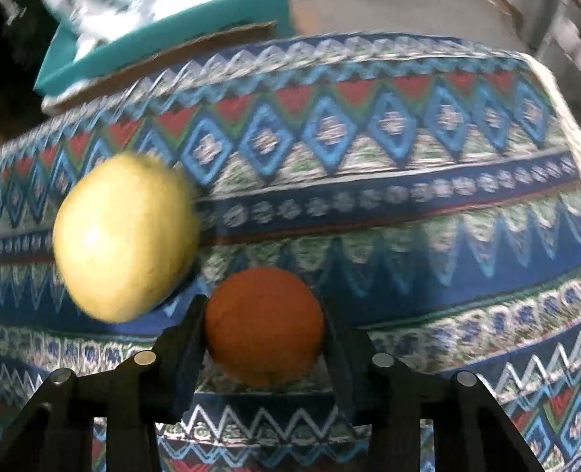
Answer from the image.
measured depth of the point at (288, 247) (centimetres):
14.7
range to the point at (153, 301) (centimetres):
11.3
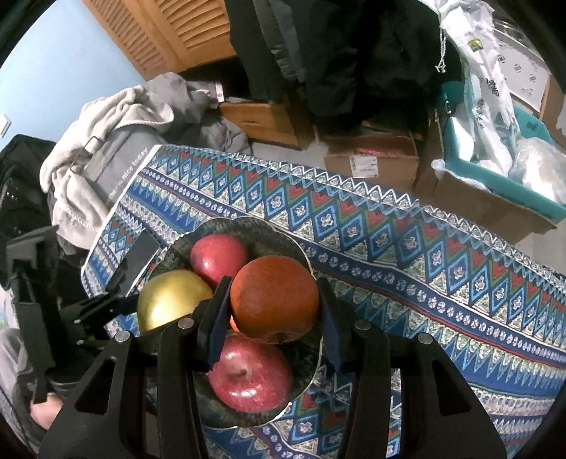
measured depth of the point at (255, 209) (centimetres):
30.1
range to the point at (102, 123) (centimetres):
36.0
